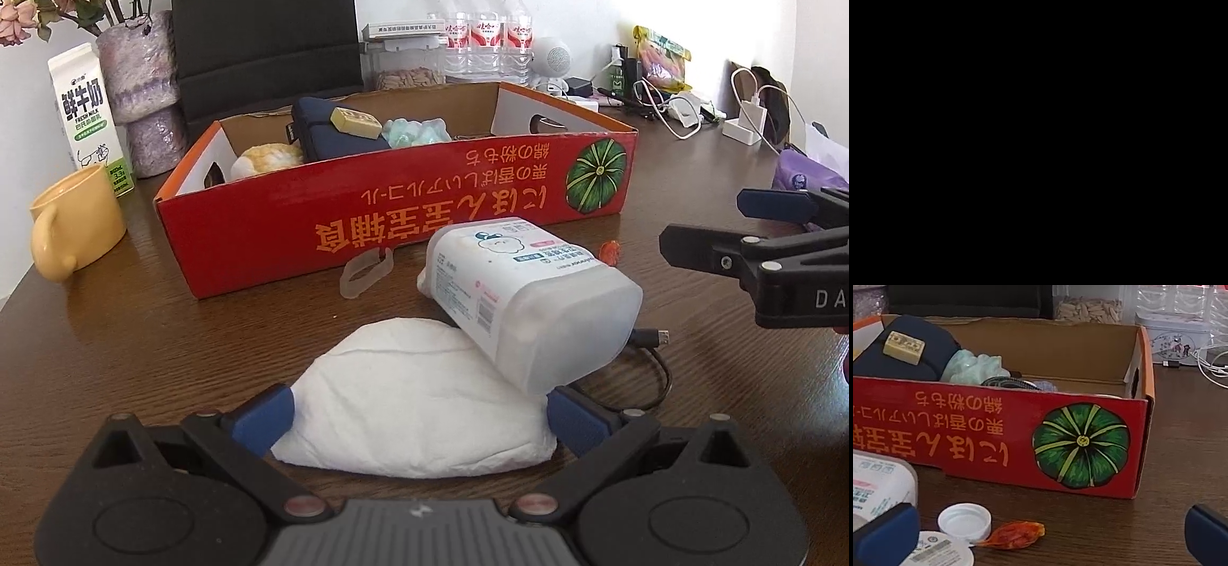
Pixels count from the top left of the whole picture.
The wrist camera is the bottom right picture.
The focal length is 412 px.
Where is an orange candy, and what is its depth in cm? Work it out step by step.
Pixel: (1017, 532)
Endpoints: (989, 535), (1044, 535)
Size in the image = 1044 − 989 = 55 px
Real size ≈ 3.0 cm
Depth = focal length × real size ÷ size in the image = 412 × 3.0 ÷ 55 = 22.5 cm
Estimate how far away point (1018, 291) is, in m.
0.581
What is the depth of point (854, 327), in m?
0.436
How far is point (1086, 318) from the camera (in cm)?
57.4
